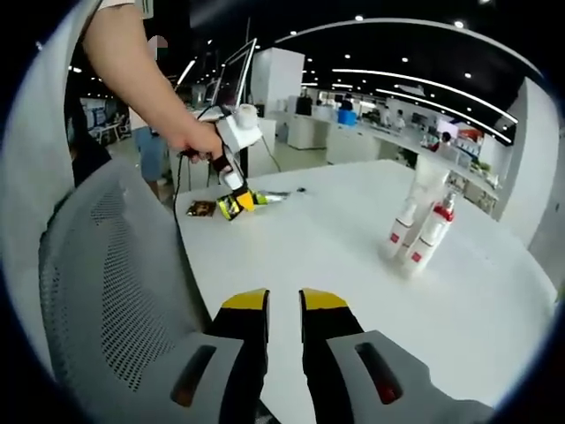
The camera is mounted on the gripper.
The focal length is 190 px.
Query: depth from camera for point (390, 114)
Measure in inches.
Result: 173.6 in
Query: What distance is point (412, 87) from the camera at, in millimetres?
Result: 3686 mm
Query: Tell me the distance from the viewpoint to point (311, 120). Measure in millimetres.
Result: 3482 mm
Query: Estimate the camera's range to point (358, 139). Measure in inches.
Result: 101.2 in
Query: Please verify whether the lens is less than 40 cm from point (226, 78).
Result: No
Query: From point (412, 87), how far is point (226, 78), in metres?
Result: 5.968 m
